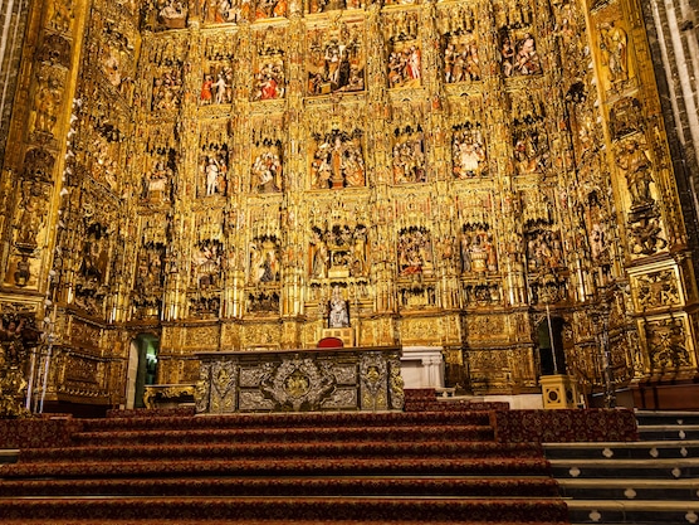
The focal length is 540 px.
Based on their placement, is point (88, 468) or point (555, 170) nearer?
point (88, 468)

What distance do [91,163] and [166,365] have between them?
5.21 metres

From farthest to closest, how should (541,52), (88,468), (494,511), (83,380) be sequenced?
(541,52) → (83,380) → (88,468) → (494,511)

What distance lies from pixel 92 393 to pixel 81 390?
0.44 metres

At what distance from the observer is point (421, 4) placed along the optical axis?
15.0 m

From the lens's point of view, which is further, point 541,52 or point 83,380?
point 541,52

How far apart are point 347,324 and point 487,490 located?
6827 millimetres

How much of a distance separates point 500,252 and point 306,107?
21.2 feet

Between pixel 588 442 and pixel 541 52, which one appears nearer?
pixel 588 442

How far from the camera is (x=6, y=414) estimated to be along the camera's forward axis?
273 inches

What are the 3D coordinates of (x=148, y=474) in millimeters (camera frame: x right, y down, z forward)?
(-2049, 2157, 5461)

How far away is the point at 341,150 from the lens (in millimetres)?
14358

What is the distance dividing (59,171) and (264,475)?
27.6 ft

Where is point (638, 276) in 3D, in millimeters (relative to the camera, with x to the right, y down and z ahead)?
(4834, 232, 9175)

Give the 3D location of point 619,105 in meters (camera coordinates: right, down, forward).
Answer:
(4.90, -2.86, 9.94)

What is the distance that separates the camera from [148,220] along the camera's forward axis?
14366mm

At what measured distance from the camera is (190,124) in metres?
14.8

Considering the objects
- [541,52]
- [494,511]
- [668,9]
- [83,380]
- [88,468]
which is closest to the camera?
[494,511]

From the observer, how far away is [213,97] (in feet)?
49.8

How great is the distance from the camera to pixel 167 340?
13232 mm

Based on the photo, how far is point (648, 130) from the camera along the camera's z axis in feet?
31.0

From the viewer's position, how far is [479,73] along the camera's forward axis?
14.3 metres

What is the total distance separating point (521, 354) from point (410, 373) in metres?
2.57
